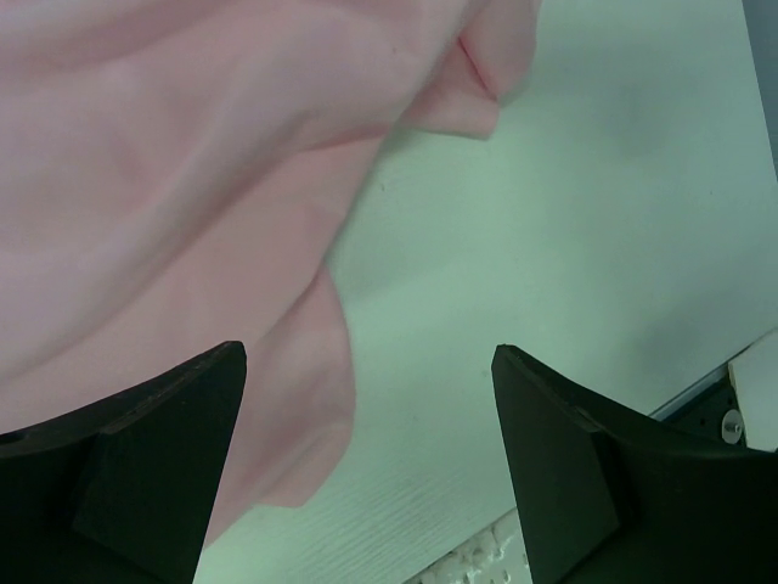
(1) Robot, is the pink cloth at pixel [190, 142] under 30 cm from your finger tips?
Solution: yes
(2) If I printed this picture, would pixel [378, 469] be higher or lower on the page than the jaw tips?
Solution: lower
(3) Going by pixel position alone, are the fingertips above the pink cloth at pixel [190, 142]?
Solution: no
